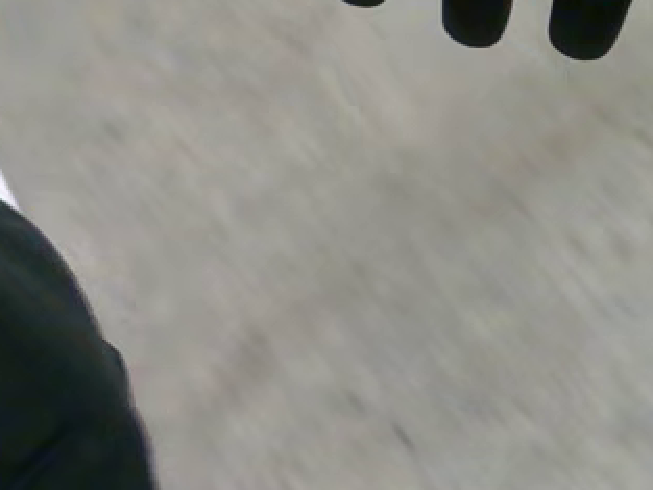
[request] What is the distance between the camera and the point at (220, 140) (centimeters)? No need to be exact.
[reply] 65 centimeters.
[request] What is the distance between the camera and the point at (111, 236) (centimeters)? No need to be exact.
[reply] 65 centimeters.
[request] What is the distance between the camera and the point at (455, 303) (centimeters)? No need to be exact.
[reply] 55 centimeters.
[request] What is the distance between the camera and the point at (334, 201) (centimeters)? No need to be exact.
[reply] 61 centimeters.
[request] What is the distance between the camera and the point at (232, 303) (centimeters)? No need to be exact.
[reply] 60 centimeters.
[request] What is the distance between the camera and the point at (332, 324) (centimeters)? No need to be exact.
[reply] 57 centimeters.
